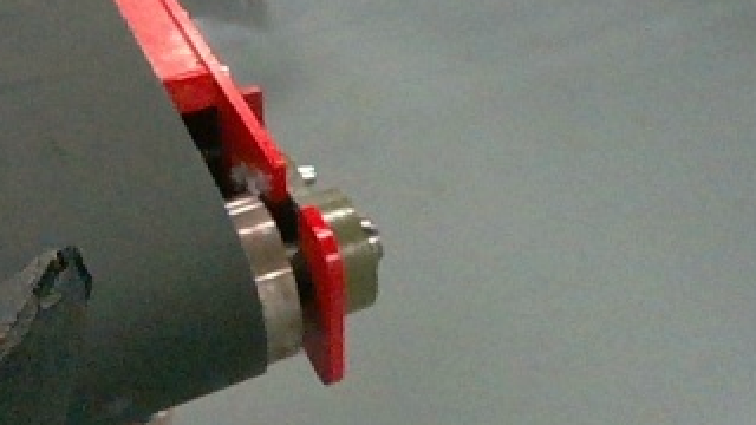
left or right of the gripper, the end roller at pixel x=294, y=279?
left
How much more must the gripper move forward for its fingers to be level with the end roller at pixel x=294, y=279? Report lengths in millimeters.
268 millimetres
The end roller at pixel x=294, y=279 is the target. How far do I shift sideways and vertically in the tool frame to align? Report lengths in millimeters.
left by 53 millimetres, down by 242 millimetres
